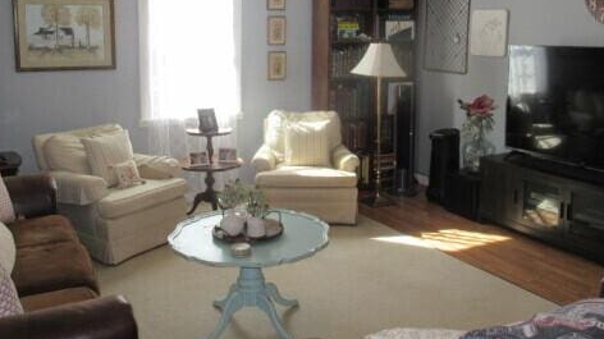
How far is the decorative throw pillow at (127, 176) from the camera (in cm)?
430.5
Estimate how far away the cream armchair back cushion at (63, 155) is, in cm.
423.8
